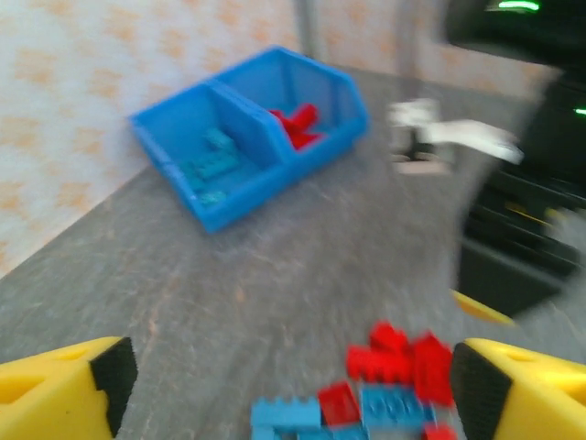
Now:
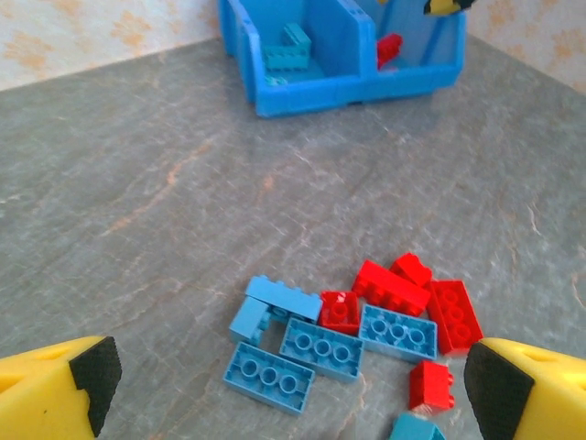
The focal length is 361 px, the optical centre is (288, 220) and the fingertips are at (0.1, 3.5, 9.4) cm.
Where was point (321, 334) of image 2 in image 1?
[330, 433]
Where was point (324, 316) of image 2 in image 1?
[327, 414]
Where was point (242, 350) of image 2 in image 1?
out of view
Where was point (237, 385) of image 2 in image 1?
out of view
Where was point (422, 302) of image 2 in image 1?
[407, 368]
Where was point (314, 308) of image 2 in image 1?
[314, 414]
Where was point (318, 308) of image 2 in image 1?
[318, 413]
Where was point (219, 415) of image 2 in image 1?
out of view
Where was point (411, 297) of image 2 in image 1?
[397, 367]
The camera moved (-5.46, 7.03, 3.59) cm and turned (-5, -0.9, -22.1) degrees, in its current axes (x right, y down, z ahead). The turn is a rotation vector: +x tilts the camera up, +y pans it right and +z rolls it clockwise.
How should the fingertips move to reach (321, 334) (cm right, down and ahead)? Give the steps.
Same point in image 1: (330, 433)
Lens distortion: small
Without the rotation = (330, 433) rotated by (5, 0.9, 22.1) degrees = (260, 394)
Disparity in x = 260 − 321 = -61 px
Pixels from centre = 260 − 288 = -28 px
Depth = (focal length × move right − pixels from centre × move ahead) ÷ disparity = (361 × (-5.46) − (-28) × 3.59) ÷ (-61) = (-1971.06 − (-100.52)) ÷ (-61) = -1870.54 ÷ (-61) = 30.7 cm
Right of the camera = (x − centre x) × depth ÷ focal length = (321 − 288) × 30.7 ÷ 361 = 2.8 cm
Down from the camera = (y − centre y) × depth ÷ focal length = (334 − 220) × 30.7 ÷ 361 = 9.7 cm
Offset = (right, down, depth) − fingertips = (2.8, 9.7, 30.7) − (0.1, 3.5, 9.4) = (2.7, 6.2, 21.3) cm
Between the fingers? no
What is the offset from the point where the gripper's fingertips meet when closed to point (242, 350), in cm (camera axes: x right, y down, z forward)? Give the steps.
Same point in image 1: out of view, so can't triangulate
Estimated depth ≈ 29.0 cm
Right of the camera = (x − centre x) × depth ÷ focal length = (242 − 288) × 29.0 ÷ 361 = -3.7 cm
Down from the camera = (y − centre y) × depth ÷ focal length = (350 − 220) × 29.0 ÷ 361 = 10.4 cm
Offset = (right, down, depth) − fingertips = (-3.7, 10.4, 29.0) − (0.1, 3.5, 9.4) = (-3.8, 6.9, 19.6) cm
Between the fingers? no
